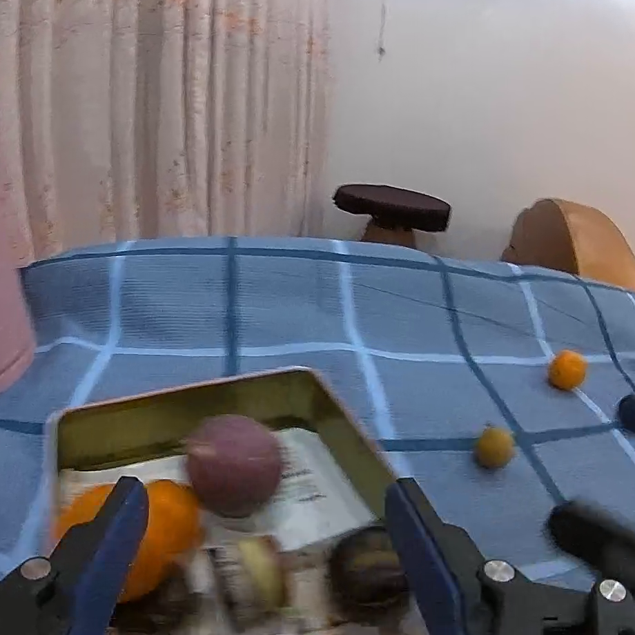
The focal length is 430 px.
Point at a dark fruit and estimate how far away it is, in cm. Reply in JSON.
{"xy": [366, 567], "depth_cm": 15.7}
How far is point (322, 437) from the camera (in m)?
0.252
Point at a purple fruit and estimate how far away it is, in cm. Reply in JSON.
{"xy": [235, 464], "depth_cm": 18.8}
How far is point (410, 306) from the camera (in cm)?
37.5
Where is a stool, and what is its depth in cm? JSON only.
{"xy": [390, 212], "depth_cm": 189.2}
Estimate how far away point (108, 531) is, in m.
0.088
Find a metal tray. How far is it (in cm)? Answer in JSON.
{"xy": [348, 422], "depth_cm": 21.1}
